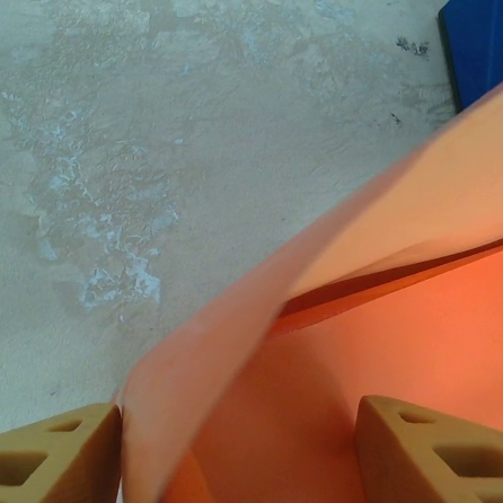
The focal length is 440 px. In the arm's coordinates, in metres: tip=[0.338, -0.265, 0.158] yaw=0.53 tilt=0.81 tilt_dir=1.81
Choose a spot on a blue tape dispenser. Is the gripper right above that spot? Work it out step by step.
Blue tape dispenser: pixel (491, 36)
Spot straight below the gripper: (236, 419)
Offset right in the picture: about 0.214 m
Offset up in the picture: about 0.250 m
Picture right, in the arm's axes = (cos(yaw), sin(yaw)) = (cos(0.53), sin(0.53)) = (0.863, 0.506)
Picture up, in the arm's axes = (-sin(yaw), cos(yaw)) = (-0.506, 0.863)
Move = offset right * picture right + offset up * picture up = 0.214 * (0.863, 0.506) + 0.250 * (-0.506, 0.863) = (0.058, 0.324) m
Target = tip + move = (0.338, -0.265) + (0.058, 0.324) = (0.396, 0.059) m
Distance to move = sqrt(0.058^2 + 0.324^2) = 0.329 m
Lined up (within 0.02 m)? 0.329 >= 0.02, so no
